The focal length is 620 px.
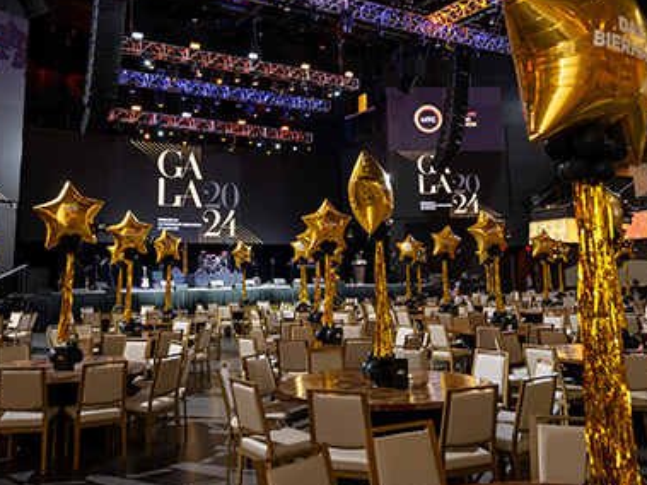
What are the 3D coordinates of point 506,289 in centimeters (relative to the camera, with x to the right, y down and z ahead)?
(643, 152, 2240)

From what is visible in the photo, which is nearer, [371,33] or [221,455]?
[221,455]

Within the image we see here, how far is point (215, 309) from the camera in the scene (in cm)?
1364

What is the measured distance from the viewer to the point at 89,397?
5.34m

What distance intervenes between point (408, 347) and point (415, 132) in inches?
579

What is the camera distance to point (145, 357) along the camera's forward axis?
287 inches

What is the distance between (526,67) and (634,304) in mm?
12157

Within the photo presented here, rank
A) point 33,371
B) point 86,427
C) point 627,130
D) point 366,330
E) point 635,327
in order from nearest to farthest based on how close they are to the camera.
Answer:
point 627,130 < point 33,371 < point 86,427 < point 366,330 < point 635,327

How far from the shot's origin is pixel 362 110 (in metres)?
23.1

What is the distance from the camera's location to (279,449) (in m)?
4.47

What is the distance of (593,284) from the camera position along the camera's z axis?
2071 millimetres

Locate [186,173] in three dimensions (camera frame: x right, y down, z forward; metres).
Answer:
(-4.72, -2.46, 20.85)

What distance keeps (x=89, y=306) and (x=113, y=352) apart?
28.2ft

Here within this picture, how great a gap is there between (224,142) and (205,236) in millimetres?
3488

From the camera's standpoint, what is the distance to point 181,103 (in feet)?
70.0

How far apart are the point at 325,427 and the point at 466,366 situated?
4.72 meters

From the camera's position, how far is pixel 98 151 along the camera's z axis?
1936cm

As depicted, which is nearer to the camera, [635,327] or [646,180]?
[635,327]

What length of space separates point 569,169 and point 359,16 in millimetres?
13109

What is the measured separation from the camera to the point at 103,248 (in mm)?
20140

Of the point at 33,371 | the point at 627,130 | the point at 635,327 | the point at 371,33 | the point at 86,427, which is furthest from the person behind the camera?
the point at 371,33

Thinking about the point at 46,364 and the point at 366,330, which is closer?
the point at 46,364

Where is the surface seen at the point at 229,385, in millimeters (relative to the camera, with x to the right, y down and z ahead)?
(-676, 982, 4511)
